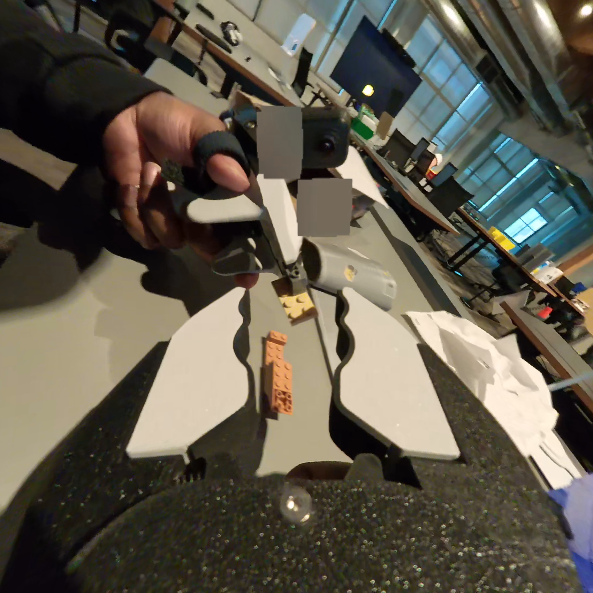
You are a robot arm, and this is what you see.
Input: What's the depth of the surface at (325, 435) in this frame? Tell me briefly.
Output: Around 213 mm.
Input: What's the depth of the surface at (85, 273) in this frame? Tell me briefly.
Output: Around 194 mm.
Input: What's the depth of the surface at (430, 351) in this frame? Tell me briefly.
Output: Around 90 mm.
